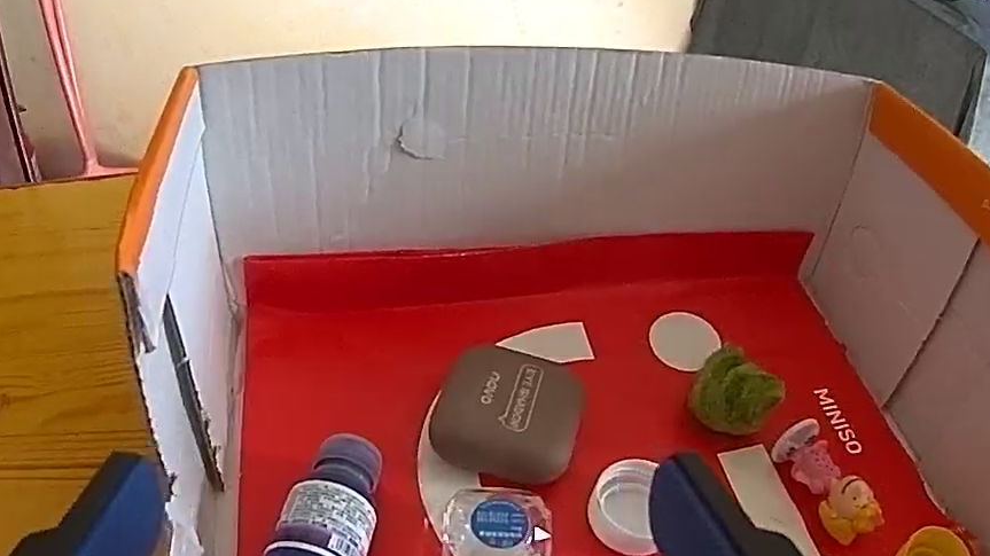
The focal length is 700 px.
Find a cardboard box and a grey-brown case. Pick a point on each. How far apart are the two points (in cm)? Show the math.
Cardboard box: at (519, 150), depth ≈ 26.4 cm
Grey-brown case: at (505, 412), depth ≈ 23.1 cm
Difference in the image plane ≈ 9.4 cm
Depth difference = 26.4 − 23.1 = 3.3 cm
Straight-line distance = √(difference in the image plane² + depth difference²) = √(9.4² + 3.3²) = 10.0 cm
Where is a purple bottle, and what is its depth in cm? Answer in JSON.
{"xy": [320, 545], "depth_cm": 18.0}
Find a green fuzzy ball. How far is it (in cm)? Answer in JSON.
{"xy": [735, 388], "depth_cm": 23.4}
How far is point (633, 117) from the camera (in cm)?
26.0
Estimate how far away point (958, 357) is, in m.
0.210
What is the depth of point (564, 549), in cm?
21.0
